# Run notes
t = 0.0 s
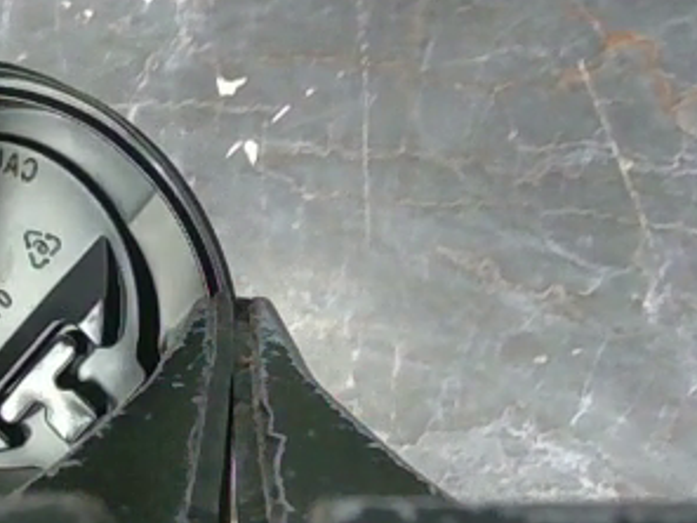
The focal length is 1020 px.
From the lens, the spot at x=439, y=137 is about 34.6cm away.
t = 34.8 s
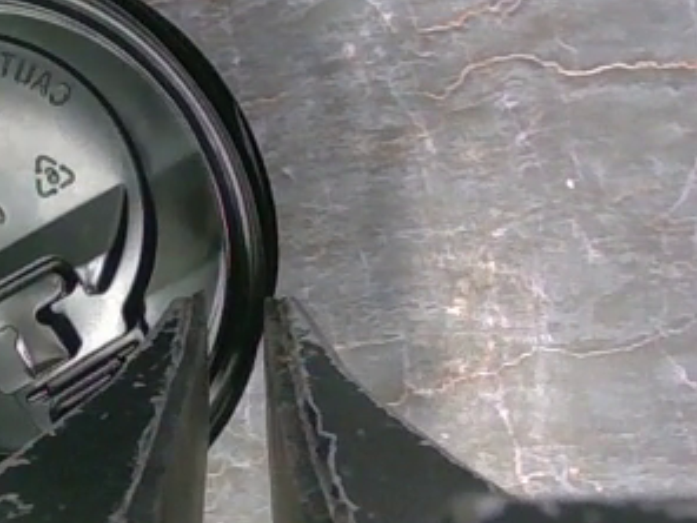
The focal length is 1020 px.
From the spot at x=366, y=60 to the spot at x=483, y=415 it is 6.9cm.
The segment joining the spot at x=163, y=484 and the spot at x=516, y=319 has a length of 11.6cm.
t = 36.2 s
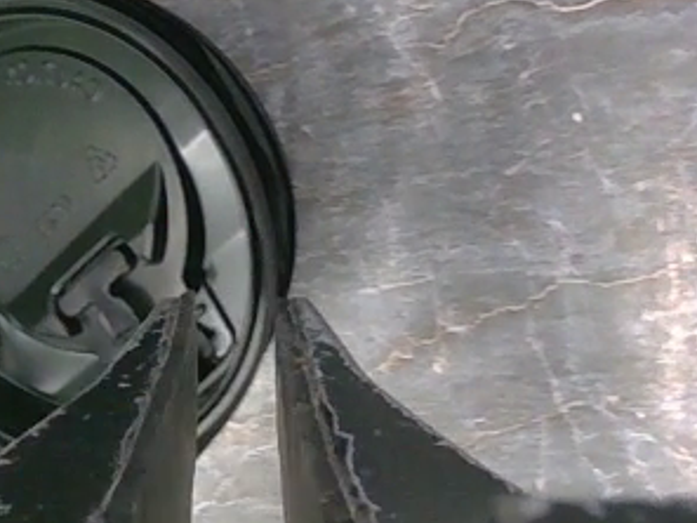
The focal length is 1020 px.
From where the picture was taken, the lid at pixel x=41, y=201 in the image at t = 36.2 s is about 18.3cm away.
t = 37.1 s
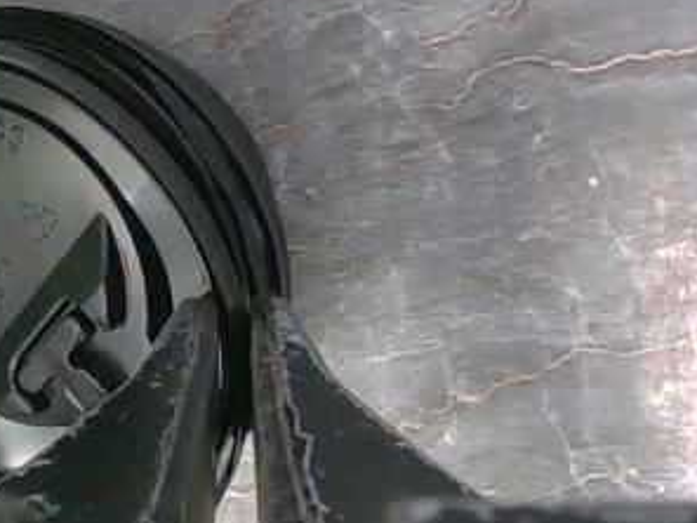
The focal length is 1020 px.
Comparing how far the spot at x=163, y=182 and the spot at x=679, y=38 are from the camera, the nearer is the spot at x=163, y=182.
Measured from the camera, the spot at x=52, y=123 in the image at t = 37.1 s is 15.1cm away.
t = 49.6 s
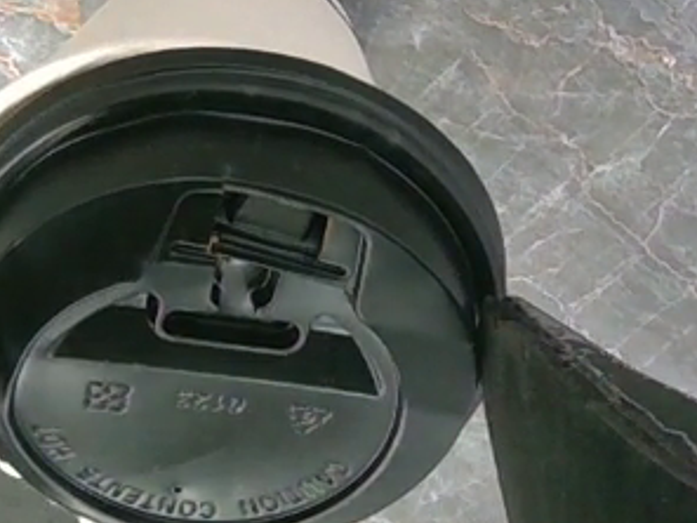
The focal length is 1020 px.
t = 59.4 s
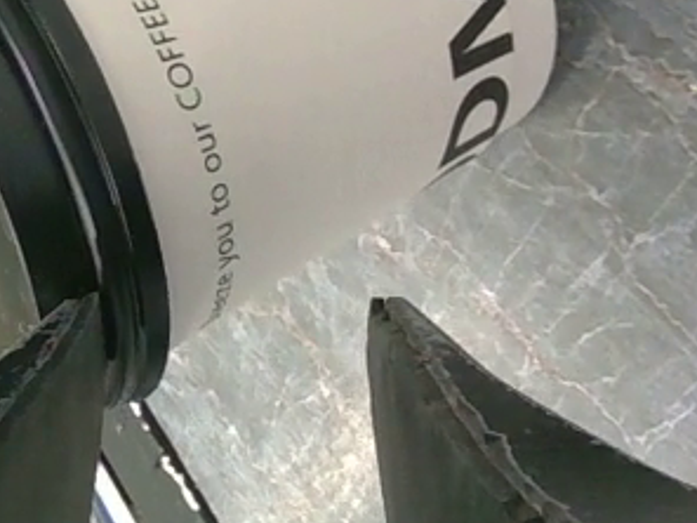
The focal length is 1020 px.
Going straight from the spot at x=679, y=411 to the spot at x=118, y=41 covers 14.5cm.
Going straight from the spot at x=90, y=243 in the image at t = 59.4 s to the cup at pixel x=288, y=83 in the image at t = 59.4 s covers 4.1cm.
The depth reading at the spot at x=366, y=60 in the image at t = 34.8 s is 17.9cm.
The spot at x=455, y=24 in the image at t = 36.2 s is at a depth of 18.7cm.
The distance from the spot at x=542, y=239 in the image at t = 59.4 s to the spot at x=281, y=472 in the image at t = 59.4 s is 13.4cm.
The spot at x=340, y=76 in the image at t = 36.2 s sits 19.3cm from the camera.
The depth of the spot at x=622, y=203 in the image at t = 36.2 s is 19.1cm.
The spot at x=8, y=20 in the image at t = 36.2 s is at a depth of 16.9cm.
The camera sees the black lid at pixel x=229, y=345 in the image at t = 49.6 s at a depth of 14.7cm.
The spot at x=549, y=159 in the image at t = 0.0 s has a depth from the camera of 33.7cm.
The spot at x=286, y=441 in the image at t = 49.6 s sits 15.7cm from the camera.
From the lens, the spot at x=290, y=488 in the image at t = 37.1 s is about 8.1cm away.
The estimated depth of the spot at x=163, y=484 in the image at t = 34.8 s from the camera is 8.5cm.
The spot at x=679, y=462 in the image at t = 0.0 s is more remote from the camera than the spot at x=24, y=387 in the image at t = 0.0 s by 17.1cm.
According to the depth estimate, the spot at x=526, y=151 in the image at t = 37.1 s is 18.1cm from the camera.
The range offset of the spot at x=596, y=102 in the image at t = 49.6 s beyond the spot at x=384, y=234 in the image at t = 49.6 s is 13.9cm.
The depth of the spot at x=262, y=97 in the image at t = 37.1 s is 18.6cm.
